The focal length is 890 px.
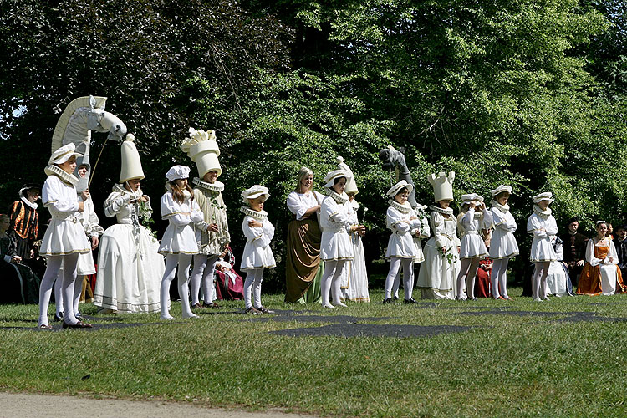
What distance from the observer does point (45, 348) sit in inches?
334

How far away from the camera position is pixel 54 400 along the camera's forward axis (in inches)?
256

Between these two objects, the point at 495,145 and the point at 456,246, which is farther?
the point at 495,145

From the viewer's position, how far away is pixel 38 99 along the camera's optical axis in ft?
66.1

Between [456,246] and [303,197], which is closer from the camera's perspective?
[303,197]

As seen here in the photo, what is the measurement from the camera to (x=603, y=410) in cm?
635

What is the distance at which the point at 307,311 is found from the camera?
12.6m

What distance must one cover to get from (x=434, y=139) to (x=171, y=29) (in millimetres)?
7615

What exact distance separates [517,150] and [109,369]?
17.7 meters

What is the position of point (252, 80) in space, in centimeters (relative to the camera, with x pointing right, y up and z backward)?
(-146, 309, -2148)

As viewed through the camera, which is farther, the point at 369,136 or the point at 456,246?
the point at 369,136

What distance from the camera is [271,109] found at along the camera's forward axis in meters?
21.2

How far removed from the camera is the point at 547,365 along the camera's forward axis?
25.1 ft

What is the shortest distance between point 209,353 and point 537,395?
299 centimetres

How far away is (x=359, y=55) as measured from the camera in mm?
23734

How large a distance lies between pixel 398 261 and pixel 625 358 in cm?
739

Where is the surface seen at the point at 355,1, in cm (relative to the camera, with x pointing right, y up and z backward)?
(110, 543, -2331)

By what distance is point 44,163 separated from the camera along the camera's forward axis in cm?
2127

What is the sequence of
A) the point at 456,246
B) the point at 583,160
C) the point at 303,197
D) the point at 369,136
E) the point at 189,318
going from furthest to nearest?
1. the point at 583,160
2. the point at 369,136
3. the point at 456,246
4. the point at 303,197
5. the point at 189,318

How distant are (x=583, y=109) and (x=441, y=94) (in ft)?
17.3

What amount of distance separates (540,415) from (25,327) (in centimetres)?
664

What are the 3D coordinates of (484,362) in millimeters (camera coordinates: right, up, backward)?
(1479, -1327, -7711)

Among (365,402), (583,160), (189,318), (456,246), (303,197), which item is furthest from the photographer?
(583,160)
